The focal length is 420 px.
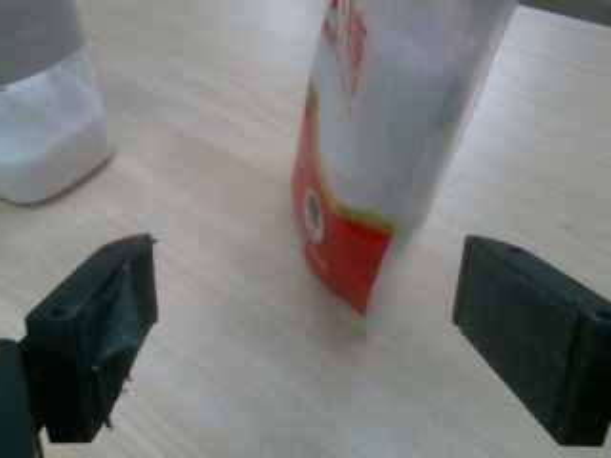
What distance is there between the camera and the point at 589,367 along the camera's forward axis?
0.232 feet

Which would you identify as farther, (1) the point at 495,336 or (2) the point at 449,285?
(2) the point at 449,285

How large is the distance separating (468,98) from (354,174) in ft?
0.132

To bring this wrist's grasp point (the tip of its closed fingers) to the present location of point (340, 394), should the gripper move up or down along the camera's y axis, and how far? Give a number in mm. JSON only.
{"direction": "down", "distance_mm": 58}

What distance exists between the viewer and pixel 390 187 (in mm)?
127

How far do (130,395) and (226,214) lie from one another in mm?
100

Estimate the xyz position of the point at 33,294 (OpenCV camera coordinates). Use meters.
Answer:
(-0.124, 0.030, 0.178)

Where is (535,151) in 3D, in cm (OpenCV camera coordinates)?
(14.6, -5.0, 27.9)

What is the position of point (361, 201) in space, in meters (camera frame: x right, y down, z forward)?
(0.018, -0.009, 0.137)

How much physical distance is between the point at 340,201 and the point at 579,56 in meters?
0.345

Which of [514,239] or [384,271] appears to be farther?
[514,239]

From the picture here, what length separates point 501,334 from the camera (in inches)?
3.49

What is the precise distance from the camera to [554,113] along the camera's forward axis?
1.018ft

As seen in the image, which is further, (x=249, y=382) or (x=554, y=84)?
(x=554, y=84)

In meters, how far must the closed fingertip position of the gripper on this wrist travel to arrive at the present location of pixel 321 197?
0.047

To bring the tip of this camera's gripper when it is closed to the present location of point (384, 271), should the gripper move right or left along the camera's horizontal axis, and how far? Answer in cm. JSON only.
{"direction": "right", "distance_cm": 3.1}

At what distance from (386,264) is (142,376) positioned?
105 mm

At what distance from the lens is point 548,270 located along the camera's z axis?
8.4 centimetres

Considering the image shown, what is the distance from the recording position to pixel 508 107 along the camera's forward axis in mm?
311

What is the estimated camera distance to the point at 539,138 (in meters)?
0.289

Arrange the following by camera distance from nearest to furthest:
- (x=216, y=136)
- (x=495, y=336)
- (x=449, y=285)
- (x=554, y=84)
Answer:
1. (x=495, y=336)
2. (x=449, y=285)
3. (x=216, y=136)
4. (x=554, y=84)

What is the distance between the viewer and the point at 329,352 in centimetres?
17.4

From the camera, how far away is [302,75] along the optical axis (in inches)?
12.61

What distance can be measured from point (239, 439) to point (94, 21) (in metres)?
0.377

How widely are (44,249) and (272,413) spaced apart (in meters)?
0.136

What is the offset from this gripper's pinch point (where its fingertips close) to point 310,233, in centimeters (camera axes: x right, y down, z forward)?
(0.4, -0.4, 6.7)

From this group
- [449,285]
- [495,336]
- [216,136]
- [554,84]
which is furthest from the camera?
[554,84]
